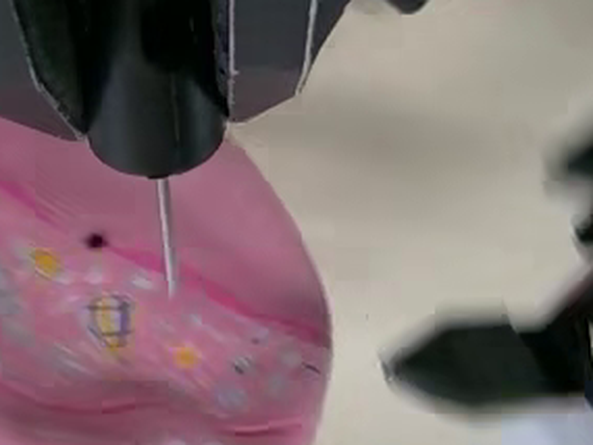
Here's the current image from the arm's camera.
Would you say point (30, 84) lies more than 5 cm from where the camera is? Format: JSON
{"answer": true}
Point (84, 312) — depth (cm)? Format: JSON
{"answer_cm": 22.6}
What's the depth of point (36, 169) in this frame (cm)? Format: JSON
{"answer_cm": 22.0}
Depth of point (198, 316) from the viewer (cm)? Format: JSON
{"answer_cm": 25.0}
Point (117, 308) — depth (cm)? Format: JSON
{"answer_cm": 23.4}
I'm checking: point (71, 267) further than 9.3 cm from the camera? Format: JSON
{"answer": true}
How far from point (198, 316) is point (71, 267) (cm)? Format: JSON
{"answer_cm": 4.3}
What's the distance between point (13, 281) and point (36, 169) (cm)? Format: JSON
{"answer_cm": 3.1}
